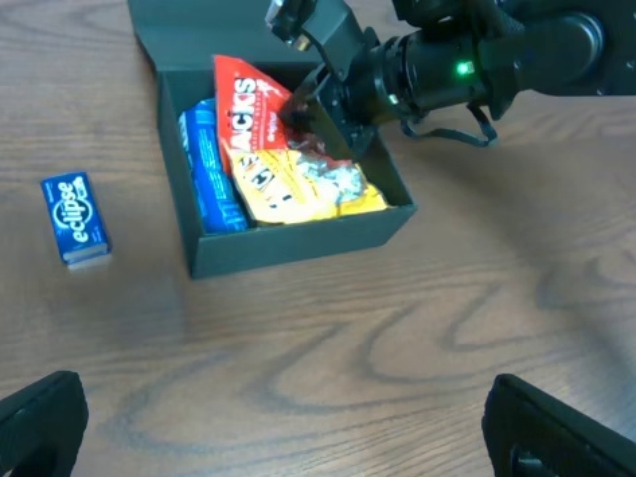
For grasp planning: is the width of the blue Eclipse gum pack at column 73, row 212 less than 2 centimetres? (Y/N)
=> N.
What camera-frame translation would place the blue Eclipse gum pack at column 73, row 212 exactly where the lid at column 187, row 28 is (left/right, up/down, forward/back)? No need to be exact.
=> 6 centimetres to the right, 25 centimetres up, 18 centimetres forward.
